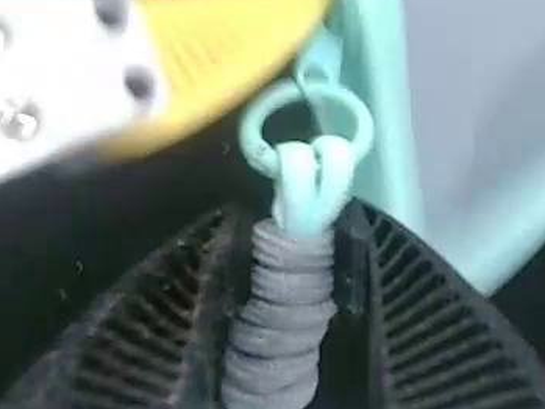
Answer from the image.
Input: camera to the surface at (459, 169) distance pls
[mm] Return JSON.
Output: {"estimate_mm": 265}
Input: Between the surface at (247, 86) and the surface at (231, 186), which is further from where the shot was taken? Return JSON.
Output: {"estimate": "surface at (231, 186)"}
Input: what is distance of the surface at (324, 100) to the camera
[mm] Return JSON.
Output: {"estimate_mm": 151}
